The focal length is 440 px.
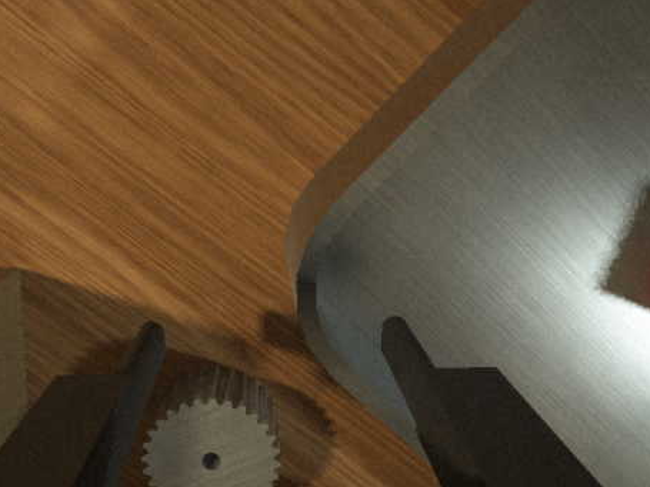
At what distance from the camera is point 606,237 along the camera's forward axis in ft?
0.579

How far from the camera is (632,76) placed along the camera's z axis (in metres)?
0.162

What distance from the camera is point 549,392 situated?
0.191 m

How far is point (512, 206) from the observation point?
0.168 metres

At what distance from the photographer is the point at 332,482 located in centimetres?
19.2

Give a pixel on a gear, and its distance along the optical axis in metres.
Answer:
[216, 427], 0.154 metres

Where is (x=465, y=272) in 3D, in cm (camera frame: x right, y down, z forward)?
(5.0, 1.0, 17.2)

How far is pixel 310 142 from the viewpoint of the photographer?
0.506ft

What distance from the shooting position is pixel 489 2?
0.141 meters

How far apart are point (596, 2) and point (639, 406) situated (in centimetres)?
15.3

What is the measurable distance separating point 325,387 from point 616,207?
0.411 feet

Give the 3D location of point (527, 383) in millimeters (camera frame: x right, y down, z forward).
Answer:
(76, 53, 188)

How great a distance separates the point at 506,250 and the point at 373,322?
5.5cm

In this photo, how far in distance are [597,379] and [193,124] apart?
7.17 inches

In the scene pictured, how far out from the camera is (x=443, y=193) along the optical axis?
0.535 ft
